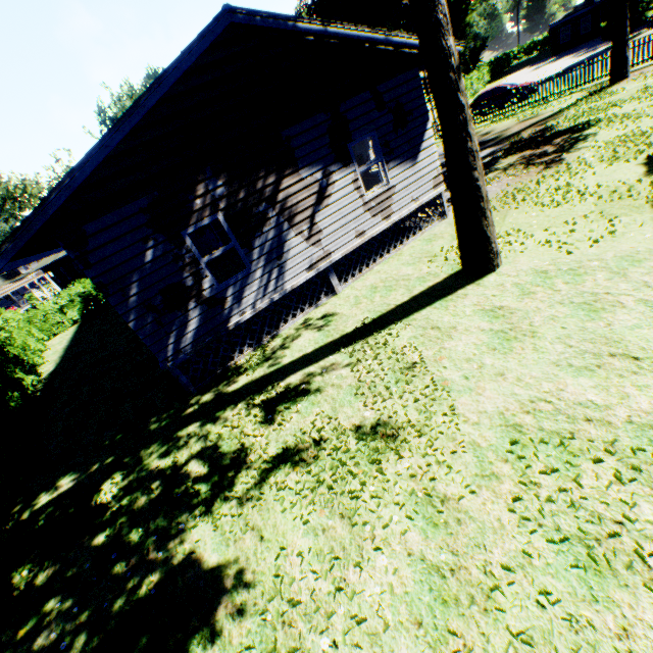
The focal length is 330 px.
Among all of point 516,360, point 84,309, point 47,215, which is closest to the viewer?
point 516,360

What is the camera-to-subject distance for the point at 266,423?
253 inches

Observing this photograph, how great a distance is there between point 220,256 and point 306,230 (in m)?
9.81

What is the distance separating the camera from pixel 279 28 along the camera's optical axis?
22.7 ft

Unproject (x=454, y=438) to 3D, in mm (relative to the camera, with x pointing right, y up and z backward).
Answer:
(1788, -1560, -4559)

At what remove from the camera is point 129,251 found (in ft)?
23.1

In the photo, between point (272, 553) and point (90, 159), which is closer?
point (272, 553)

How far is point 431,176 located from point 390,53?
3.48m

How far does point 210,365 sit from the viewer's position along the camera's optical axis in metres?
9.52

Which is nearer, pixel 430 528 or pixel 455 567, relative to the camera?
pixel 455 567

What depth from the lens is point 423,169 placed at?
1038 centimetres

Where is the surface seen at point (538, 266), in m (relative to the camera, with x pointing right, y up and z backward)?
(4.54, 1.28, -7.00)

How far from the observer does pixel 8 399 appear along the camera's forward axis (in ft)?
35.7

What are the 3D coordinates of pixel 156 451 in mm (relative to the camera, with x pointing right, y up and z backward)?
(-3723, -2740, -7156)

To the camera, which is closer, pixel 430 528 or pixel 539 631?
pixel 539 631

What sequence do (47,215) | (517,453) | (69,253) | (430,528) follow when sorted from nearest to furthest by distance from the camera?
(430,528) → (517,453) → (47,215) → (69,253)

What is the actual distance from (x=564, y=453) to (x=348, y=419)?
3.02 metres

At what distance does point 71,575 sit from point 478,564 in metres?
6.24

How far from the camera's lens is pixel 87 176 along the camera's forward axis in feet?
19.7

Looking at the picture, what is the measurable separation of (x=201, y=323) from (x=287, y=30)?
22.4 ft

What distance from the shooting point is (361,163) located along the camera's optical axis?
13.3 meters

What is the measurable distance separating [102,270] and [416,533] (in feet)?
24.5

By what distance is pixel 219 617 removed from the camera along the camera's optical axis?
3902 mm
